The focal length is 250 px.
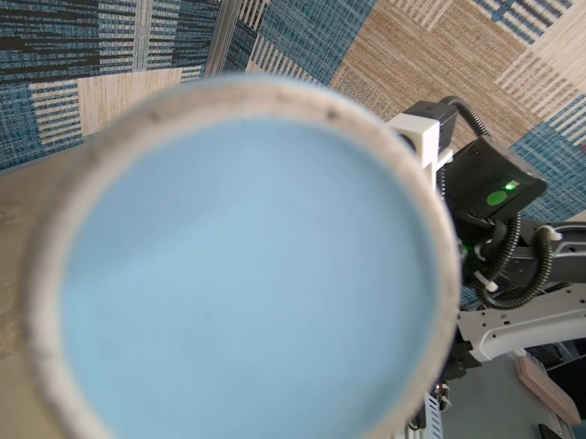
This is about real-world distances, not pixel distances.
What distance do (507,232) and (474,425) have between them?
0.481 metres

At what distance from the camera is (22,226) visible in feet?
1.059

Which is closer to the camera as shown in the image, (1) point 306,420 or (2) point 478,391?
(1) point 306,420

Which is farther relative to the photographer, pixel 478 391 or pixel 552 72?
pixel 478 391

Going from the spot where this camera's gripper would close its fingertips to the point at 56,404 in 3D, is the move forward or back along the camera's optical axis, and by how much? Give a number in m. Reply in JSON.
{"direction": "back", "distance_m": 0.056}

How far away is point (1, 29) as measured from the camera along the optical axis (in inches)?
11.22

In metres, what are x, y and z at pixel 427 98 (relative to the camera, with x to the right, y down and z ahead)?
(0.308, -0.261, 0.569)

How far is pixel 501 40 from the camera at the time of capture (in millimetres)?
475

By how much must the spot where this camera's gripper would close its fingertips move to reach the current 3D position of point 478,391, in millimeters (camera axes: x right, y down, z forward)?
(424, 317, 485)

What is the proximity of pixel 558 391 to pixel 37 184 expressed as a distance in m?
1.260

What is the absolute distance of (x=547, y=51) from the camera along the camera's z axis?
46.1 centimetres

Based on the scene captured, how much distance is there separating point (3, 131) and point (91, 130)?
143 mm

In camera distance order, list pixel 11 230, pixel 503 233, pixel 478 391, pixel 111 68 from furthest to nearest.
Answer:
pixel 478 391 > pixel 111 68 > pixel 11 230 > pixel 503 233

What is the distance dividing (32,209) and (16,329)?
162mm

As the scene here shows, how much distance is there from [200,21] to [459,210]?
66.1 cm

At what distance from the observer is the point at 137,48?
465 millimetres

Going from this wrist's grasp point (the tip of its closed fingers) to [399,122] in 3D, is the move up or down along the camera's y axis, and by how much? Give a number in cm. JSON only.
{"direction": "up", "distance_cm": 11.6}

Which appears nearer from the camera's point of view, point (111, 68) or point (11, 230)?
point (11, 230)

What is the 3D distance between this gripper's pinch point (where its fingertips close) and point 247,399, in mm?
49

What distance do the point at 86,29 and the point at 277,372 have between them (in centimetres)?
54.7

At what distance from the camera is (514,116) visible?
0.529 m

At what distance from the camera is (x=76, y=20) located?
0.350 meters

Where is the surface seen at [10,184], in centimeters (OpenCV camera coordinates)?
(-41.3, -4.8, 34.4)

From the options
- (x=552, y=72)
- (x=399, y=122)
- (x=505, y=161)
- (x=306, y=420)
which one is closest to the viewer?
(x=306, y=420)

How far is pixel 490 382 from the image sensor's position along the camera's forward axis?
0.620 meters

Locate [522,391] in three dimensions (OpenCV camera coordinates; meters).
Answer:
(0.590, 0.414, 0.665)

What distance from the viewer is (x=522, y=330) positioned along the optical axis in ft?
1.154
